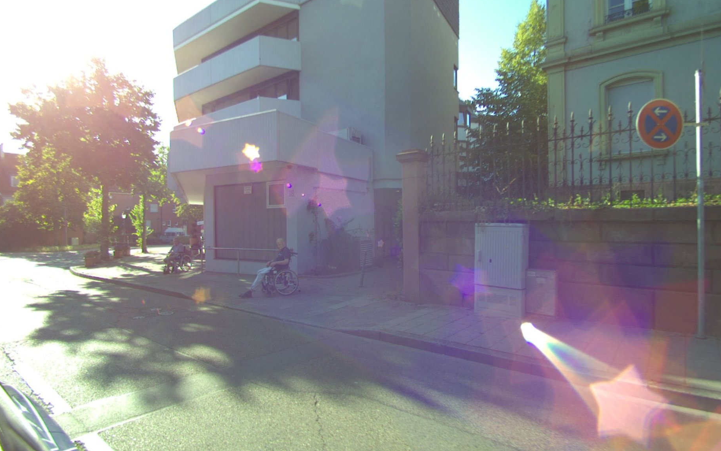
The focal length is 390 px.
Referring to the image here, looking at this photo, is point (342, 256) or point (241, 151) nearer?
point (241, 151)

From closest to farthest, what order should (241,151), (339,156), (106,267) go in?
(241,151), (339,156), (106,267)

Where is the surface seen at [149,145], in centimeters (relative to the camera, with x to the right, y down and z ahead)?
(-1048, -386, 1912)

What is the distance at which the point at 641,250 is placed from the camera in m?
5.45

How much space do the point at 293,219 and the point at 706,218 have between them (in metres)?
9.28

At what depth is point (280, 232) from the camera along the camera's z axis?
12.2 m

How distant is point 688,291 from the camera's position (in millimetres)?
5151

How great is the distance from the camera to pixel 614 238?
564 cm

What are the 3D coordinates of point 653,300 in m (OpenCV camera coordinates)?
(3.90, 0.97, 5.37)

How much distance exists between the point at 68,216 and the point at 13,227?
414 cm

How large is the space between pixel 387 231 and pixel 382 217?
717mm

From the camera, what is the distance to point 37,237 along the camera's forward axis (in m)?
35.2

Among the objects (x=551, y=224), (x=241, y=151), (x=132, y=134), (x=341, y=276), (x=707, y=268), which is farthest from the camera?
(x=132, y=134)

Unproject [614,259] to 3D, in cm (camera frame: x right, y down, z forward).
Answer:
(359, 47, 567)

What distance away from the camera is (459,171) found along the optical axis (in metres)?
7.29

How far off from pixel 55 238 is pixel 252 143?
3423cm

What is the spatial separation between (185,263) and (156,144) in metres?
10.1

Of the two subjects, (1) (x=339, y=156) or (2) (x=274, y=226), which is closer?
(2) (x=274, y=226)

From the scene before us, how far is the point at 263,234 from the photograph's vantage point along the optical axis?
12456 millimetres

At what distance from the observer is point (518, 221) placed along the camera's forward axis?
6389mm

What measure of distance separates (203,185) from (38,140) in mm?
9175

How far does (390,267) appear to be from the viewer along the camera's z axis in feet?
49.7

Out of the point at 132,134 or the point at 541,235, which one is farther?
the point at 132,134
